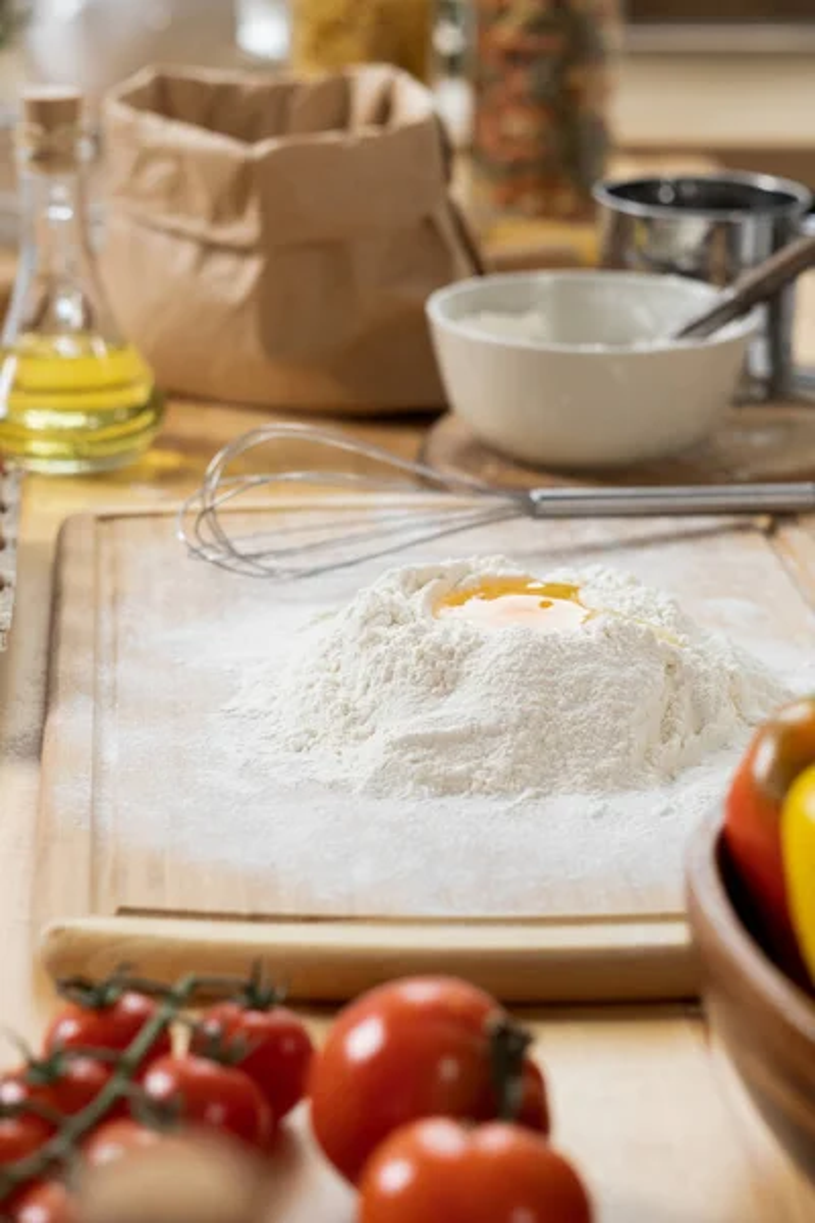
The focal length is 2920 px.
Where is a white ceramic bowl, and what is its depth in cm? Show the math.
Location: (587, 365)
Edge pixels: (437, 353), (738, 378)
Size in pixels = √((738 - 437)² + (378 - 353)²) = 302 px
Real size ≈ 13.8 cm
Distance = focal length × real size / size in pixels = 2920 × 13.8 / 302 = 133.4 cm
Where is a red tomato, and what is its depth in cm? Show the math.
Location: (410, 1067)
Edge pixels: (312, 1103), (506, 1018)
Size in pixels = √((506 - 312)² + (1103 - 1018)²) = 212 px
Real size ≈ 6.1 cm
Distance = focal length × real size / size in pixels = 2920 × 6.1 / 212 = 84.0 cm
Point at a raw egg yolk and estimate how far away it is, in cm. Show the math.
Location: (516, 604)
Edge pixels: (439, 602), (591, 610)
Size in pixels = √((591 - 439)² + (610 - 602)²) = 152 px
Real size ≈ 5.8 cm
Distance = focal length × real size / size in pixels = 2920 × 5.8 / 152 = 111.4 cm
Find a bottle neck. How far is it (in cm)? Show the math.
Location: (53, 225)
Edge pixels: (47, 174), (68, 325)
Size in pixels = √((68 - 47)² + (325 - 174)²) = 152 px
Real size ≈ 7.1 cm
Distance = focal length × real size / size in pixels = 2920 × 7.1 / 152 = 136.4 cm
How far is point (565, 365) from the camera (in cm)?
131.2
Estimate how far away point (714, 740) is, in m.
1.07
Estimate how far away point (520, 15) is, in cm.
167.0
